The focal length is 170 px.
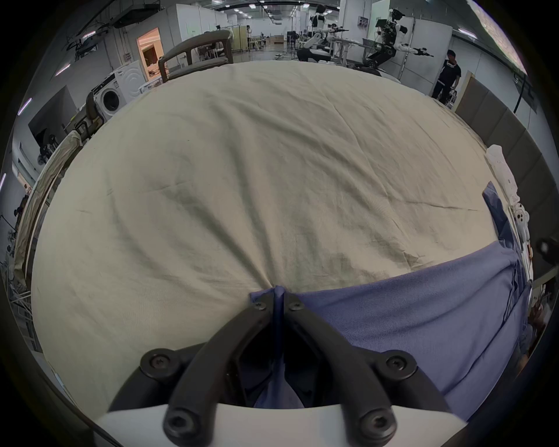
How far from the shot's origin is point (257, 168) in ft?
0.47

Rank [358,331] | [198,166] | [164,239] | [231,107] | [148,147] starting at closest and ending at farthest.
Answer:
[358,331]
[164,239]
[198,166]
[148,147]
[231,107]

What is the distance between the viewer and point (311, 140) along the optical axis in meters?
0.16

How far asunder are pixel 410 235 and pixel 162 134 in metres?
0.33

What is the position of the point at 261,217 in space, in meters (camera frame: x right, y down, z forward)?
(-0.014, -0.004, 0.120)

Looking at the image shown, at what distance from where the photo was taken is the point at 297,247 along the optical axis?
0.11 meters

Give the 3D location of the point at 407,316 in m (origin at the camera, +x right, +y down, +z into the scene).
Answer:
(0.102, 0.074, 0.092)

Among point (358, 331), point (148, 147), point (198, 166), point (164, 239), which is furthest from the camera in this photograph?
point (148, 147)

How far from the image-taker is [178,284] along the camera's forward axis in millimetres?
97

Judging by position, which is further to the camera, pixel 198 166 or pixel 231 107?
pixel 231 107

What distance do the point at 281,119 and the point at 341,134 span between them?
0.08m

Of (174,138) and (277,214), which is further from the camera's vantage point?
(174,138)

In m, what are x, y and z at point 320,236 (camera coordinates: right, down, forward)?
(0.029, 0.009, 0.114)

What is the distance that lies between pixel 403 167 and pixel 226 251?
20.6 centimetres

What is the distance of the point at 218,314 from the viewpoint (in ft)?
0.29

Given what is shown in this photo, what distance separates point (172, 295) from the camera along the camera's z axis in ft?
0.30

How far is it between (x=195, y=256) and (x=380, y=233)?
141 millimetres

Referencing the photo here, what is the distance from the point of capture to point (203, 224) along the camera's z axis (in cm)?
11.7

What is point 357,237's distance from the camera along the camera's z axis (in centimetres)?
11.3

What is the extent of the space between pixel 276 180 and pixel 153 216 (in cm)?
11.7

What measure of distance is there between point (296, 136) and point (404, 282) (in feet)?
0.58

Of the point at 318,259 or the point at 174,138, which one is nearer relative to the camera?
the point at 318,259

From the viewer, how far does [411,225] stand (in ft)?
0.39
